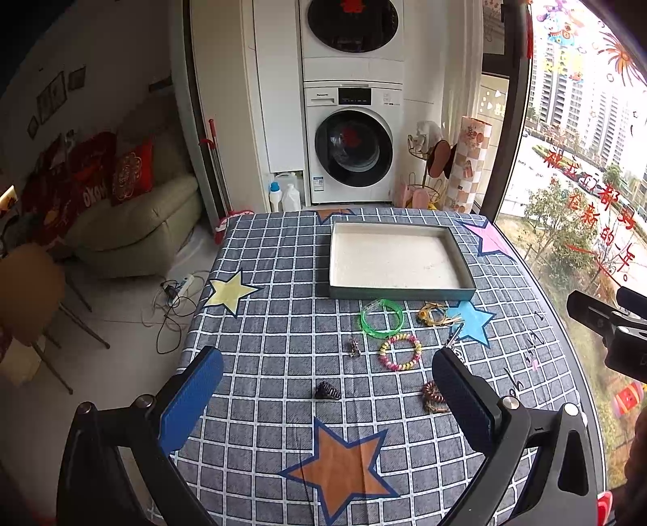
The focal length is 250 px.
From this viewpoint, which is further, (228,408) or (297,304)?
(297,304)

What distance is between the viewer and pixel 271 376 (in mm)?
362

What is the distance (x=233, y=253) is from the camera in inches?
22.41

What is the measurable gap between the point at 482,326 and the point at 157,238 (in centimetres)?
130.0

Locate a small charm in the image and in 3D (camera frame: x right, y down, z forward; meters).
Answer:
[355, 347], at (0.047, 0.114, 0.391)

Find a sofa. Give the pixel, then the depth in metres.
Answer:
[134,227], 0.930 metres

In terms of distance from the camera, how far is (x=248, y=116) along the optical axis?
100.5 centimetres

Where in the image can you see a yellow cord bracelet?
(435, 314)

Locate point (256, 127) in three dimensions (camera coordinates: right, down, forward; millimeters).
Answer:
(-373, -802, 1131)

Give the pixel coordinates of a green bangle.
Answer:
(382, 318)

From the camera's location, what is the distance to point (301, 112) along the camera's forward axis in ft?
4.161

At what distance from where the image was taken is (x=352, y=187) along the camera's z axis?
1632mm

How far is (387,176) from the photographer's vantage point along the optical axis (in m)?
1.578

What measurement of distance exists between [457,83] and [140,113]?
2.034m

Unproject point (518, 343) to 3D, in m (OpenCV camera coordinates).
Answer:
(0.373, 0.130, 0.365)

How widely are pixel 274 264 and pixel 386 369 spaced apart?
32.3 cm

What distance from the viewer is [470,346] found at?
0.377 meters

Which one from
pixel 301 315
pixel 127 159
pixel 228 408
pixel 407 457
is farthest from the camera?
pixel 127 159

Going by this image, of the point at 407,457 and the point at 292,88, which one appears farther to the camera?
the point at 292,88

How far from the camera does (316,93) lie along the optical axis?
1.163m

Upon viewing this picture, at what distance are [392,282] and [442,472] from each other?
1.183 ft

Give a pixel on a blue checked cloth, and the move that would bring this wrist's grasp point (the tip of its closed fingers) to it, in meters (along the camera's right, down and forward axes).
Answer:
(283,324), offset (-0.075, 0.049, 0.301)

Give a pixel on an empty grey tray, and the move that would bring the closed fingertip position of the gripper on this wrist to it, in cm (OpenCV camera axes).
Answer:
[404,291], offset (14.4, -0.7, 30.8)
